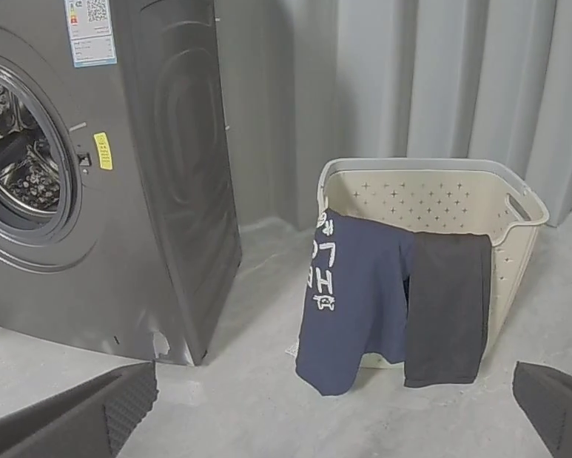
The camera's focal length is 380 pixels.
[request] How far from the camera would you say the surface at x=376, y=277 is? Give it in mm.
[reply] It's about 552 mm away.
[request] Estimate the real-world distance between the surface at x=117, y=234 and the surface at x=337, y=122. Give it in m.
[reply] Just about 0.696 m.
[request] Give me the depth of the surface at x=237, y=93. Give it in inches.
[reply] I'd say 38.9 in.
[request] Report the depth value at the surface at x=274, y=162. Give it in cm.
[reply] I'd say 113.1 cm.
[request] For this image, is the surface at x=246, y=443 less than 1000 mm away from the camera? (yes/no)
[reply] Yes.
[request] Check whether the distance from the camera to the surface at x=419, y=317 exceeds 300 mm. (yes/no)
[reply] Yes.
